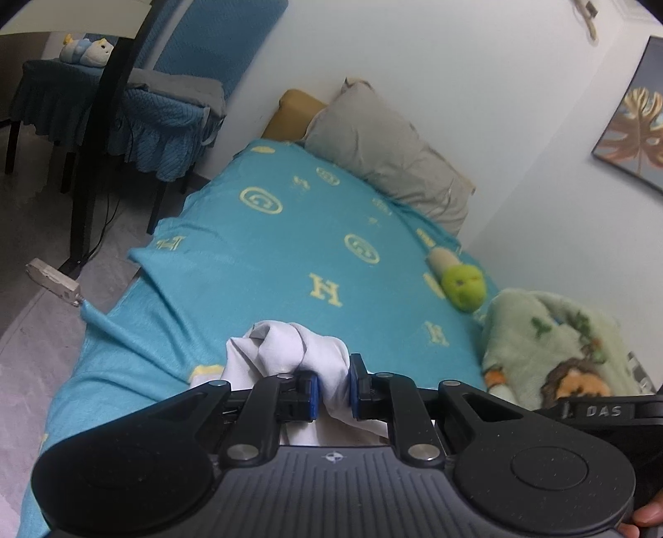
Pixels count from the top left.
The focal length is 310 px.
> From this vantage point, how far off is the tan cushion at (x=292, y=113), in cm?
about 93.7 cm
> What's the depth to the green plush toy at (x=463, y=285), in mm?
about 671 mm
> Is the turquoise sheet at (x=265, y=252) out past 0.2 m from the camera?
yes
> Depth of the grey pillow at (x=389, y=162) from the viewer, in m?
about 0.984 m
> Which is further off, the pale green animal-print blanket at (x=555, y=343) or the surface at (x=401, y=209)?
the surface at (x=401, y=209)
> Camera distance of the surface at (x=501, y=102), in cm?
about 104.6 cm
